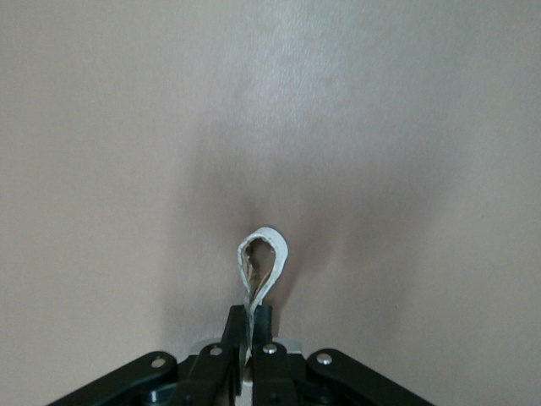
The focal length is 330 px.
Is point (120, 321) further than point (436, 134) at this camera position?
Yes

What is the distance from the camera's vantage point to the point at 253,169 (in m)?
0.159

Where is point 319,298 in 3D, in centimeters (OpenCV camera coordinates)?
(2.4, 4.8, 16.6)

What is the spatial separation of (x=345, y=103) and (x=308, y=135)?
2.2 cm

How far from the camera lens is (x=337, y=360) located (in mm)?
107

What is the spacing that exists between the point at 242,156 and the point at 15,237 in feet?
0.430

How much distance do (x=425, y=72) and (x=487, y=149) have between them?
0.149 feet

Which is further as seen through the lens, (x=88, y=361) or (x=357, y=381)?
(x=88, y=361)

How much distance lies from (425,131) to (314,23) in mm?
70

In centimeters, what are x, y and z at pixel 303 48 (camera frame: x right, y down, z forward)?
(1.4, -7.1, 14.8)

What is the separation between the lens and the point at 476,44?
0.468 ft

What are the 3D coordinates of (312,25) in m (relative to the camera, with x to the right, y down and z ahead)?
(0.018, -0.081, 0.147)

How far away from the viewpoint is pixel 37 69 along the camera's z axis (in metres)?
0.159

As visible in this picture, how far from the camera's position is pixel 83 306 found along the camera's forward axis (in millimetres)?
177

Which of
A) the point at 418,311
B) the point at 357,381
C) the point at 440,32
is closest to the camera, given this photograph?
the point at 357,381

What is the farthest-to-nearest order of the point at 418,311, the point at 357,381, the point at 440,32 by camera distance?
the point at 418,311
the point at 440,32
the point at 357,381

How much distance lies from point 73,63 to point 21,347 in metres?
0.159

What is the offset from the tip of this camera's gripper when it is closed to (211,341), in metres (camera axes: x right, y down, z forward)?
(-0.021, 0.012, 0.007)

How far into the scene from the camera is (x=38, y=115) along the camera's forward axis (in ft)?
0.534

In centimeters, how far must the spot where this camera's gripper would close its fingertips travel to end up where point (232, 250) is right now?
3.8

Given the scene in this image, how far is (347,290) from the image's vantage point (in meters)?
0.164

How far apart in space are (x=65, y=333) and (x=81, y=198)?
0.078m

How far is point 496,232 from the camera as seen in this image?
15.4cm

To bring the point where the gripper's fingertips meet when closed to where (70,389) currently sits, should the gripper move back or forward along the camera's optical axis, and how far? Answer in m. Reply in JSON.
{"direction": "forward", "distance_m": 0.023}

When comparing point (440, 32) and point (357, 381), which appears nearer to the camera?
point (357, 381)

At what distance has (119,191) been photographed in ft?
0.543

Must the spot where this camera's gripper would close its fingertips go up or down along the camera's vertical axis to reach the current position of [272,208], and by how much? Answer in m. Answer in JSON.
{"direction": "up", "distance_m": 0.058}
